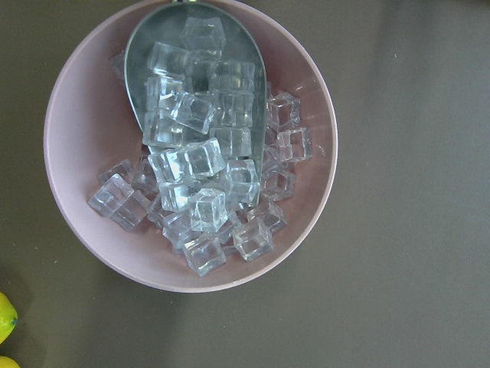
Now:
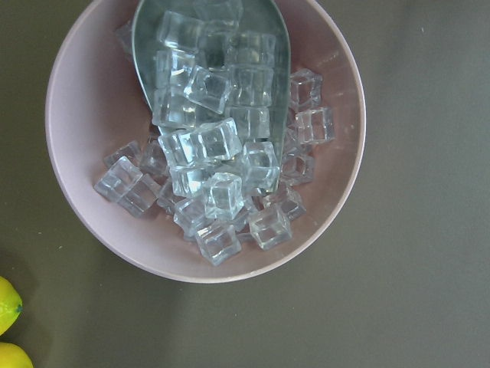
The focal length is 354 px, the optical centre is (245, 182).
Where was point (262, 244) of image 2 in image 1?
[245, 255]
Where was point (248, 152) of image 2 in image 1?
[230, 169]
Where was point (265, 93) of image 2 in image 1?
[246, 115]
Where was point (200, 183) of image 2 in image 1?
[187, 198]
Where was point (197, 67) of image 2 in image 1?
[183, 93]
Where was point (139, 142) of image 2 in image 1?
[132, 161]
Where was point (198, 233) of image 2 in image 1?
[185, 245]
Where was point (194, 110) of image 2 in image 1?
[181, 130]
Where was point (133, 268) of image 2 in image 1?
[125, 281]
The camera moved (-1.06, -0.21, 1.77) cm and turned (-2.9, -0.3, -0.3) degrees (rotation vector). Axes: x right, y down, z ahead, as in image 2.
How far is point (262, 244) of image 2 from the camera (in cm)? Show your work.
In image 1: (245, 255)
Lens distortion: small
With the camera's turn undone = (245, 255) rotated by (2.9, 0.3, 0.3) degrees = (247, 237)
Shift in x = 247 - 262 = -15 px
Pixels from centre = 247 - 245 = 2 px
Depth = (focal length * move right - pixels from centre * move ahead) / shift = (354 * (-1.06) - 2 * 1.77) / (-15) = (-375.24 - 3.54) / (-15) = -378.78 / (-15) = 25.3 cm
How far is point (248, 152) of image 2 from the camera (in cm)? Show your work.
In image 1: (230, 169)
Lens distortion: small
With the camera's turn undone = (230, 169) rotated by (2.9, 0.3, 0.3) degrees = (232, 151)
Shift in x = 232 - 248 = -16 px
Pixels from centre = 232 - 245 = -13 px
Depth = (focal length * move right - pixels from centre * move ahead) / shift = (354 * (-1.06) - (-13) * 1.77) / (-16) = (-375.24 - (-23.01)) / (-16) = -352.23 / (-16) = 22.0 cm
